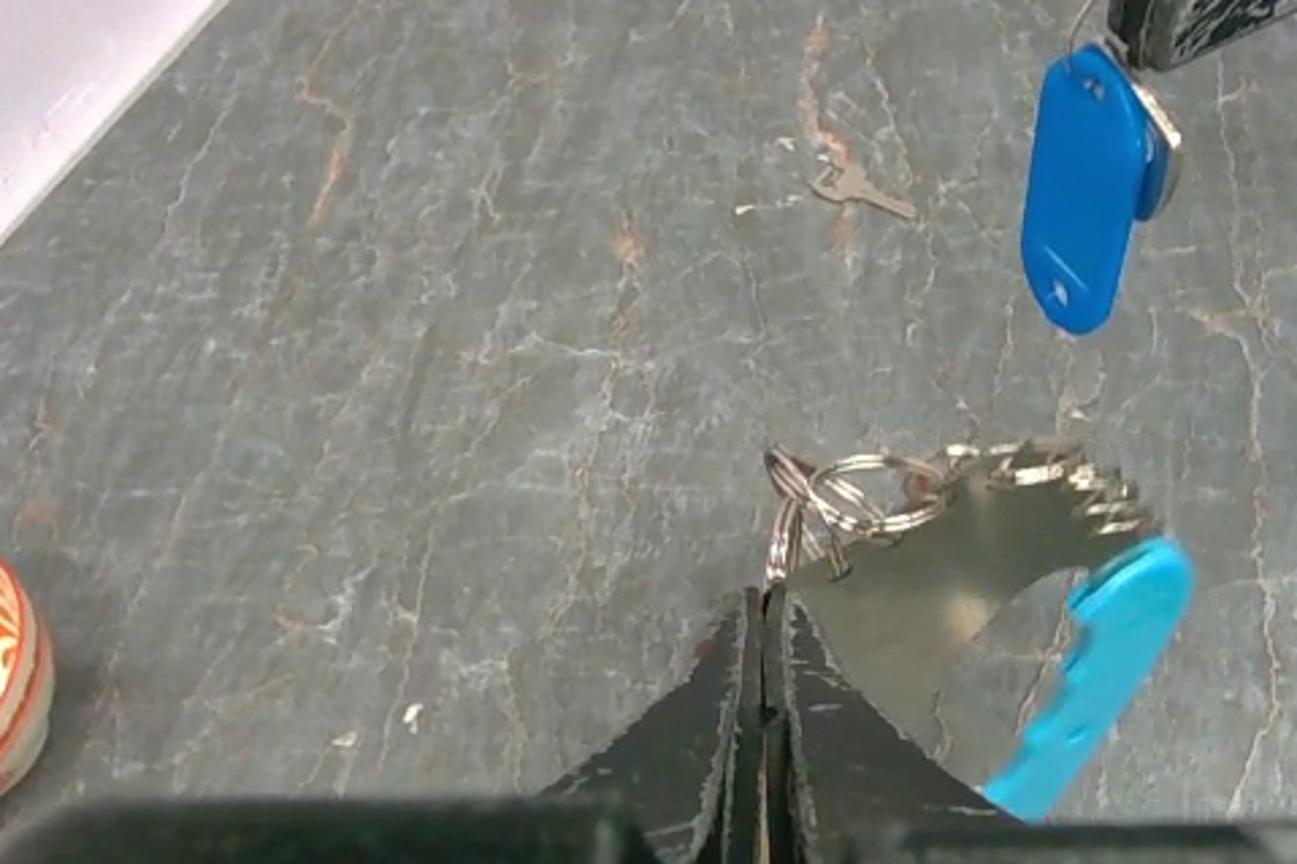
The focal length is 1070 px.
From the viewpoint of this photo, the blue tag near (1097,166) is 151 mm away.
